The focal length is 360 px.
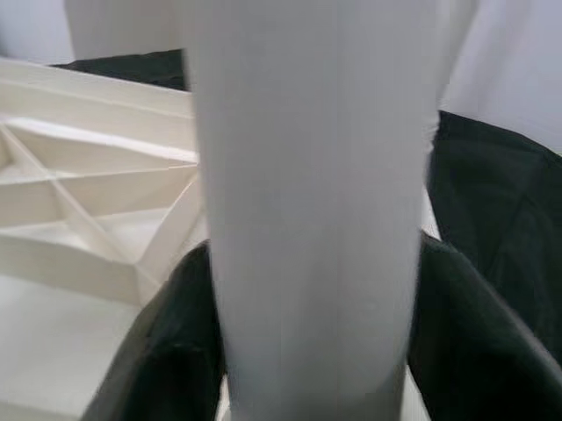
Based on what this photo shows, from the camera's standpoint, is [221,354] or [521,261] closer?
[221,354]

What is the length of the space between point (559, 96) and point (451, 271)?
499 mm

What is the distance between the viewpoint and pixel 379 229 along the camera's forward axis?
0.055 m

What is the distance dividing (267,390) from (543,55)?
0.538m

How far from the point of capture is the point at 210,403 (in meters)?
0.063

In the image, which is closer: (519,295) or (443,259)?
(443,259)

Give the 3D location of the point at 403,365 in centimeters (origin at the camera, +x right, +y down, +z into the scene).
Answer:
(2.3, 3.0, 6.5)

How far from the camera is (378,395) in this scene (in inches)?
2.47

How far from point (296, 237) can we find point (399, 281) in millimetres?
20

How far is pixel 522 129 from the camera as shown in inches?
18.32

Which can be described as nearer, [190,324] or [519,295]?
[190,324]

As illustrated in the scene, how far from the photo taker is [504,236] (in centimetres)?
41.1

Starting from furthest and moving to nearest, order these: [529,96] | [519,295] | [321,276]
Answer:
[529,96]
[519,295]
[321,276]

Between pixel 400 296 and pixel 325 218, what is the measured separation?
20mm

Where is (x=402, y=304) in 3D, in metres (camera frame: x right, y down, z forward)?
(0.021, 0.017, 0.060)

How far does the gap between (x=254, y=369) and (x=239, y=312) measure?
11 millimetres

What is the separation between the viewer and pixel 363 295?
56 mm

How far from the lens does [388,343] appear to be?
0.198 ft

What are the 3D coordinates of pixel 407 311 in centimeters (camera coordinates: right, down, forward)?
(2.2, 1.9, 6.3)

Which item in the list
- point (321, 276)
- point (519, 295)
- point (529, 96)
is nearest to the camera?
point (321, 276)

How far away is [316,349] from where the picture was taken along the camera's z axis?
58mm

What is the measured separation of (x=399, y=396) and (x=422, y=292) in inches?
0.79

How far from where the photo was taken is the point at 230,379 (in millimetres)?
68
